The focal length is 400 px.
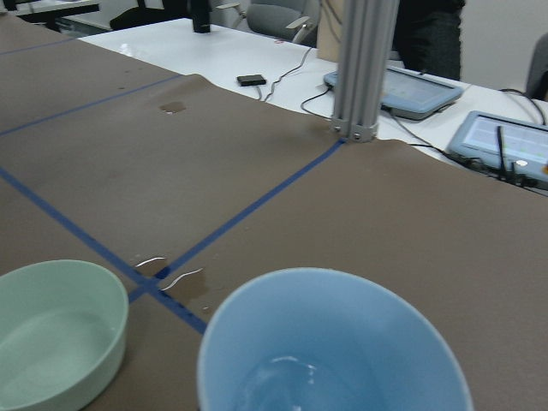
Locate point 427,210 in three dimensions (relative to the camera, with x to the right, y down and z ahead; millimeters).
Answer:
(179, 7, 462)

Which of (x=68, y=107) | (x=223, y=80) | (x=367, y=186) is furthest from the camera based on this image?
(x=223, y=80)

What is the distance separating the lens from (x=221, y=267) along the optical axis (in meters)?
0.37

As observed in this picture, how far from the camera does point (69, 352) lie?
11.44 inches

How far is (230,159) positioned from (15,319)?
0.31 m

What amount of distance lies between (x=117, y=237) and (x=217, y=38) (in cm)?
92.0

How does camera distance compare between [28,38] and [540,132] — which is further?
[28,38]

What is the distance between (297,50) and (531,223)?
81.7cm

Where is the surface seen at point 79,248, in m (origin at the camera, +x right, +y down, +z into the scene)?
(-0.189, 0.043, 0.383)

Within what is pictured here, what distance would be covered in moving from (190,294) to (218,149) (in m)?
0.27

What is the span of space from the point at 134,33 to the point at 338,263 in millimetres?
1042

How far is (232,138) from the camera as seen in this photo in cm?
59.4

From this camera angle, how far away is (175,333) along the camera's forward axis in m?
0.31

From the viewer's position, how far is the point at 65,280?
32.3 centimetres

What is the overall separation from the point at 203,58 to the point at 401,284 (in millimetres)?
834

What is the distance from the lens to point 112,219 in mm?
422

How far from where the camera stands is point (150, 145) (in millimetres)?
564

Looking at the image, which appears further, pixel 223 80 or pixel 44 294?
pixel 223 80

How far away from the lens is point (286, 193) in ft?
1.57

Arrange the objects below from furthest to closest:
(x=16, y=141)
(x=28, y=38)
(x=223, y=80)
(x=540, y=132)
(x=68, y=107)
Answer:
1. (x=28, y=38)
2. (x=223, y=80)
3. (x=540, y=132)
4. (x=68, y=107)
5. (x=16, y=141)

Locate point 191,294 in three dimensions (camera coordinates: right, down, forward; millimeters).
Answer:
(-72, 78, 343)

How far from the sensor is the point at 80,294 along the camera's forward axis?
12.76 inches
